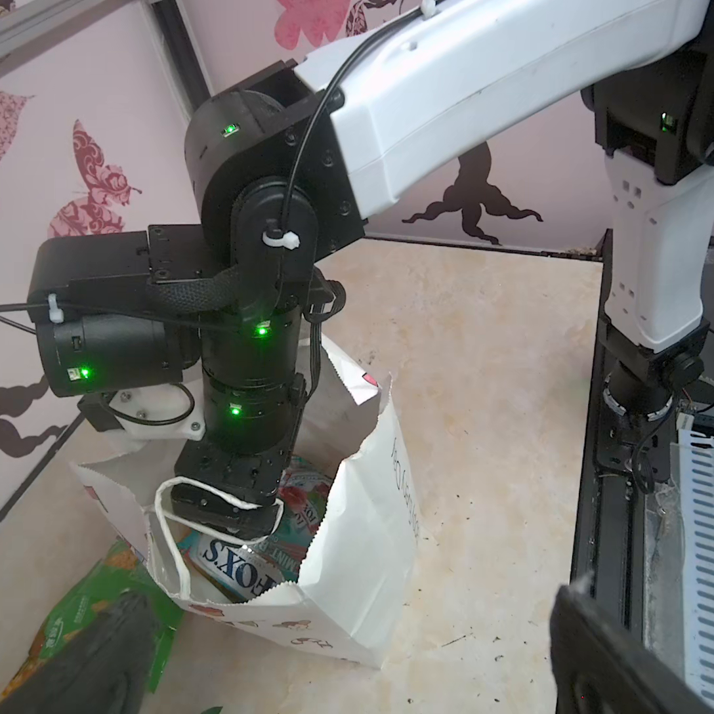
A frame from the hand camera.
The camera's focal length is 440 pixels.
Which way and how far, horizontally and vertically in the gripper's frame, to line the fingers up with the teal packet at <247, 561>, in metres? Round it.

Left by 0.09 m and down by 0.26 m.

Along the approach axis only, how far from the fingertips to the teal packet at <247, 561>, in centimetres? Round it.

24 cm.

